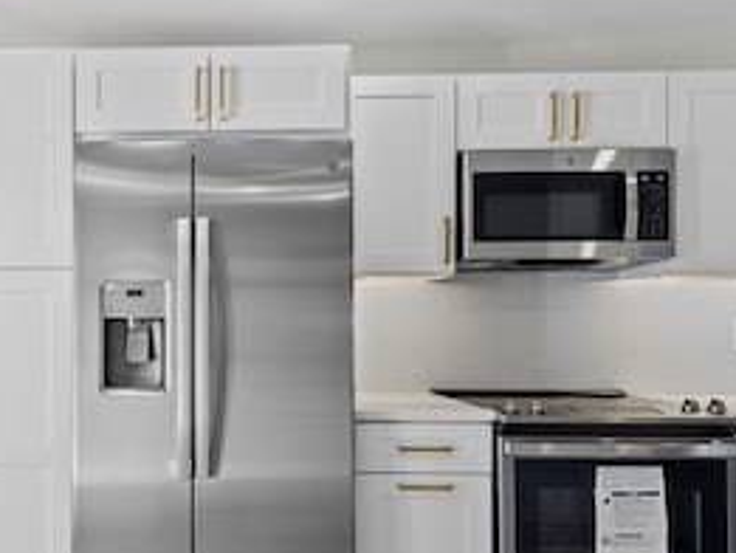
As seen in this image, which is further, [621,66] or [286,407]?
[621,66]

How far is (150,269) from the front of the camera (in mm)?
2878

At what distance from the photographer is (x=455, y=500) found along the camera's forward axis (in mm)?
3184

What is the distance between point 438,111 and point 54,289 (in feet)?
5.14

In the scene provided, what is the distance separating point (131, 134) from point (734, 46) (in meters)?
2.51

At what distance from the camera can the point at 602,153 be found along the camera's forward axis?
3541 mm

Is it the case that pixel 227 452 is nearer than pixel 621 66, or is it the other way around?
pixel 227 452

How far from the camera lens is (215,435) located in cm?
288

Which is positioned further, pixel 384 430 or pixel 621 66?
pixel 621 66

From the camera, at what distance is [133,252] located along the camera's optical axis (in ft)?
9.43

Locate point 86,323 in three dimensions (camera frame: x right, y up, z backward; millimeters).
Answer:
(-924, -153, -2845)

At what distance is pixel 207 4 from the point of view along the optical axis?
10.6 feet

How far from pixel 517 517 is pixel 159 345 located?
1.32 metres

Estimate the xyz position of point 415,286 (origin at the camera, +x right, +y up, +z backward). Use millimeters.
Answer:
(170, -42, -3839)

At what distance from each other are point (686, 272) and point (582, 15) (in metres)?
1.03

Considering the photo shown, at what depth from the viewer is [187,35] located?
11.6 feet

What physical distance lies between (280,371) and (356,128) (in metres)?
1.03

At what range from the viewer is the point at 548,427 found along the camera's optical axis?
3.19m

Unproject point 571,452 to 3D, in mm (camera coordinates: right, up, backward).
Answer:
(637, -584, -3196)

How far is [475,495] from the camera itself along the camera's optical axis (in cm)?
320

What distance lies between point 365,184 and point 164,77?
85 centimetres
